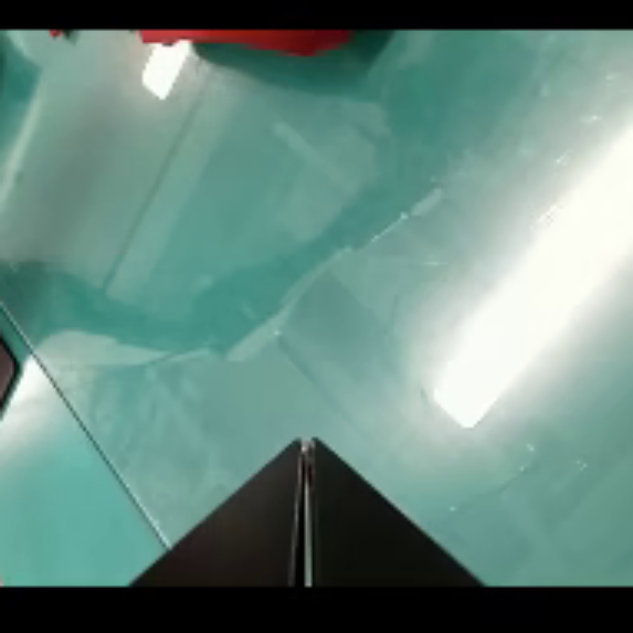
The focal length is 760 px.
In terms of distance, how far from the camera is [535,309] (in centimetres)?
35.2

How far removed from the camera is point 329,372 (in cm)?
41.7

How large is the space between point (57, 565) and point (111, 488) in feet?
0.308

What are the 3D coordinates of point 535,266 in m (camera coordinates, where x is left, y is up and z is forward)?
(-0.099, 0.022, 0.353)

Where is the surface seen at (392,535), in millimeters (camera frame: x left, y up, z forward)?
(-12, -35, 121)

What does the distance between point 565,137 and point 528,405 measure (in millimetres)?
120

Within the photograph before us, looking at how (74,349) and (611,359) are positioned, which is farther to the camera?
(74,349)

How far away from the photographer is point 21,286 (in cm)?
59.4

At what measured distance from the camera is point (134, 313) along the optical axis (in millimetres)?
514

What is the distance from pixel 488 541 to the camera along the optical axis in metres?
0.362

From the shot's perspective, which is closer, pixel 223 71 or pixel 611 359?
pixel 611 359

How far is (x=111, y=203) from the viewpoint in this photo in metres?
0.529

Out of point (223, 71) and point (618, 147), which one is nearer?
point (618, 147)

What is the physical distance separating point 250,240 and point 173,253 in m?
0.066

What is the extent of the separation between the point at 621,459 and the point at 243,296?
22.6 cm

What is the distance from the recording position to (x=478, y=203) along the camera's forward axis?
1.211 ft

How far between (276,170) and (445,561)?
353 millimetres

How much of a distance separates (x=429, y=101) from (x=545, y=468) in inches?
7.30

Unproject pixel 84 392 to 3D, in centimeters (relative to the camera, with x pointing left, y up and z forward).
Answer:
(17.0, -5.6, 54.7)

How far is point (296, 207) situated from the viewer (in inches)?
17.05

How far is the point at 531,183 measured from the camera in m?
0.355
